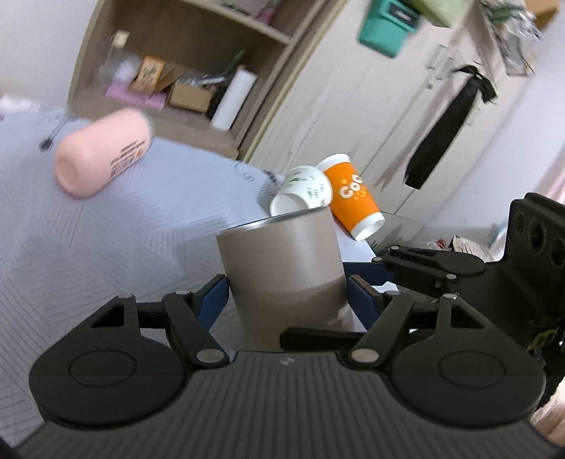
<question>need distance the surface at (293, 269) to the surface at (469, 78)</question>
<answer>88.1 cm.</answer>
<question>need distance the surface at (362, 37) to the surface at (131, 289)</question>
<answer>66.9 cm.</answer>
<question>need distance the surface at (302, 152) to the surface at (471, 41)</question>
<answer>74.2 cm.</answer>
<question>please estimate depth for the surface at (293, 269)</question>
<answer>12.1 cm.</answer>
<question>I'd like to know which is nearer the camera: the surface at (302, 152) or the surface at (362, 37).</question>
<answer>The surface at (362, 37).</answer>
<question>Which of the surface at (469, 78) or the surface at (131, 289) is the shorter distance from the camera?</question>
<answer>The surface at (131, 289).</answer>
